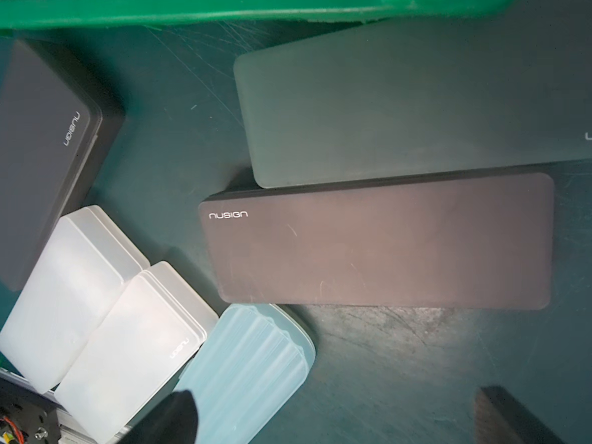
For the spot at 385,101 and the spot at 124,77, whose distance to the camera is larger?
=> the spot at 124,77
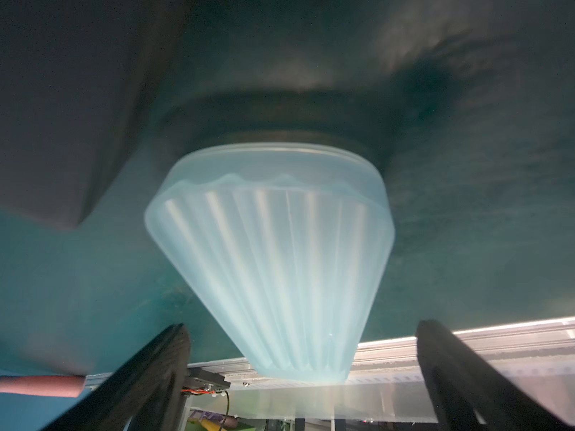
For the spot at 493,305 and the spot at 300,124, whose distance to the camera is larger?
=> the spot at 493,305
